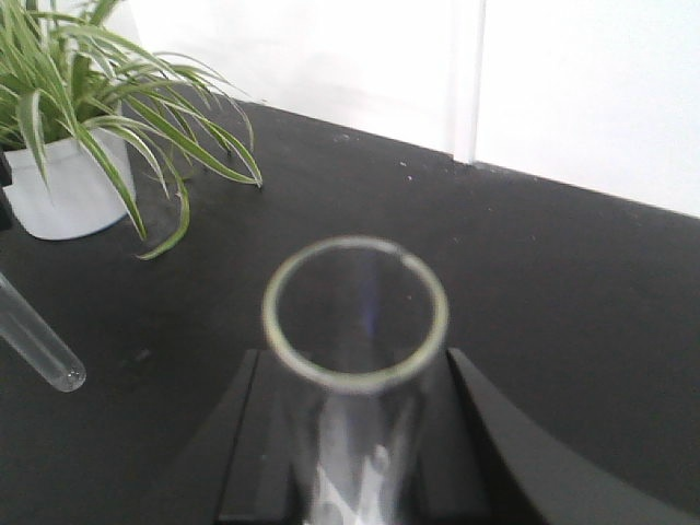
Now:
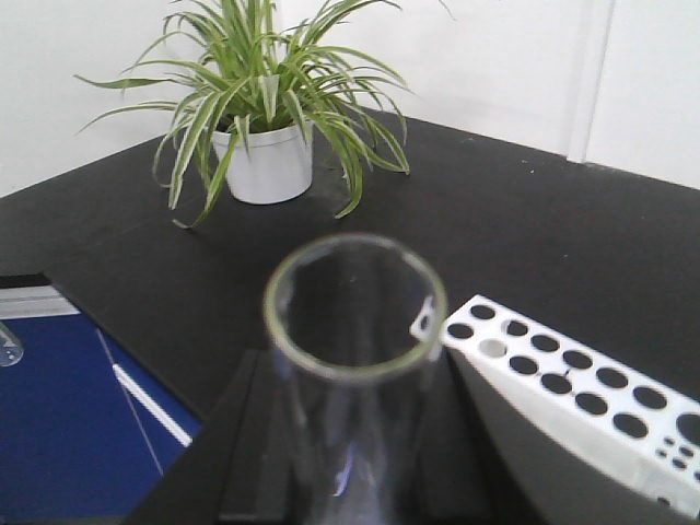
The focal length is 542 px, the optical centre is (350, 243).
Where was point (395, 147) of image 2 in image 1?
[241, 151]
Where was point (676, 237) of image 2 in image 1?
[571, 262]
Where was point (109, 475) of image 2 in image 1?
out of view
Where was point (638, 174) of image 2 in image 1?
[534, 175]
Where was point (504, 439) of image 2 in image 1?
on the gripper
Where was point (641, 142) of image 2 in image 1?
[534, 137]
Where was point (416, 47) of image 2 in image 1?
[273, 25]
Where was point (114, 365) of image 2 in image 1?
out of view
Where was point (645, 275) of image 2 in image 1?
[529, 321]
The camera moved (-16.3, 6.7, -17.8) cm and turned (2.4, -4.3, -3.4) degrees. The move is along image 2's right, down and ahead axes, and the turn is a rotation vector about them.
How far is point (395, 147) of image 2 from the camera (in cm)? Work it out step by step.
Match in image 1: (241, 151)
Lens distortion: small
Without the rotation = (241, 151) rotated by (-2.4, 4.3, 3.4) degrees = (288, 170)
Shift in x = 288 - 395 = -107 px
Pixels from centre = 288 - 350 = -62 px
Depth = (focal length * move right - pixels from centre * move ahead) / shift = (542 * (-16.3) - (-62) * (-17.8)) / (-107) = (-8834.6 - 1103.6) / (-107) = -9938.2 / (-107) = 92.9 cm
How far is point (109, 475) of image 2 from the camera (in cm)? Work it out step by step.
Match in image 1: out of view, so can't triangulate
Depth ≈ 108.5 cm
